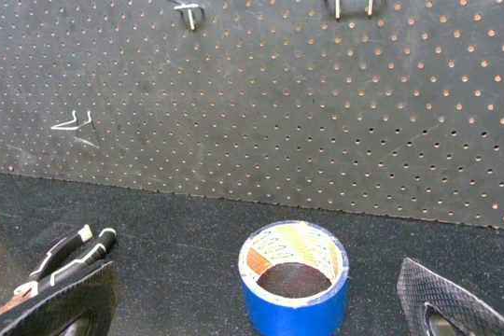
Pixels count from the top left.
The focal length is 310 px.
Which way must you shift to be aligned with the blue tape roll at <293, 274>: left or right?
right
what's the forward distance to the blue tape roll at <293, 274> from the fingertips along the gripper's axis
~14.1cm
Is it an upward or downward move in the gripper's image to point at the blue tape roll at <293, 274>?
down
